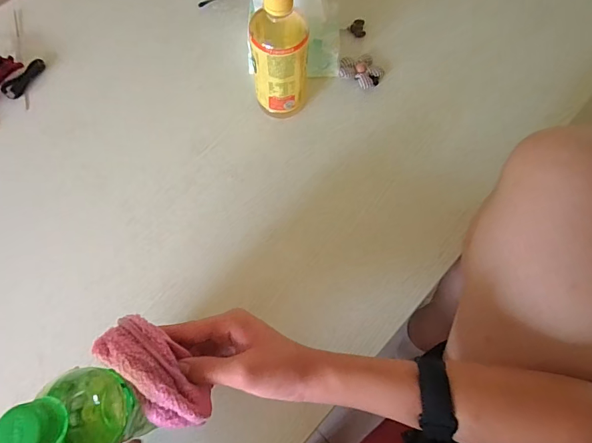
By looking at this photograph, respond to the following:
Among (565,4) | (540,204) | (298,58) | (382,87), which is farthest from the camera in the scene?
(565,4)

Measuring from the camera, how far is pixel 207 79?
1.845ft

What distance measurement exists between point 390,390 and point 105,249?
0.365m

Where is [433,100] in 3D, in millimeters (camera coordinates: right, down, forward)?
(195, -172, 544)

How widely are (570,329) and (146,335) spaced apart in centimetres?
34.5

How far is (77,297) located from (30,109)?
11.13 inches

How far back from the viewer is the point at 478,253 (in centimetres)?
37.9

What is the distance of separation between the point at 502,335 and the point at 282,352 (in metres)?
0.203

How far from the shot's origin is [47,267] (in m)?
0.462

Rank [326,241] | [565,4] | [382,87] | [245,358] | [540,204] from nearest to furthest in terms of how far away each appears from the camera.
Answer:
[245,358], [540,204], [326,241], [382,87], [565,4]

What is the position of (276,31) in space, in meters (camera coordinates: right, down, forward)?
(-0.023, -0.225, 0.454)

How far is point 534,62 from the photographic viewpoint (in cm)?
54.9

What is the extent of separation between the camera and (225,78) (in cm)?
56.2

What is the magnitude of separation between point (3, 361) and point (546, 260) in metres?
0.563

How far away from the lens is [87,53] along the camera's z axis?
56.6 centimetres

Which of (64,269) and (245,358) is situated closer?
(245,358)

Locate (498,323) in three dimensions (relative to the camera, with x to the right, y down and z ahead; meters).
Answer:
(0.187, 0.094, 0.353)

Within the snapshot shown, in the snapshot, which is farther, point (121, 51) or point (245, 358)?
point (121, 51)

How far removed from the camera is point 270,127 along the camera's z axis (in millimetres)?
530

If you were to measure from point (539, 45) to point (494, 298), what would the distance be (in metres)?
0.427

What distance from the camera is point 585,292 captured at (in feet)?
1.036

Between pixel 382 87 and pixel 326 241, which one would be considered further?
pixel 382 87

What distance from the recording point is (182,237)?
0.476 meters
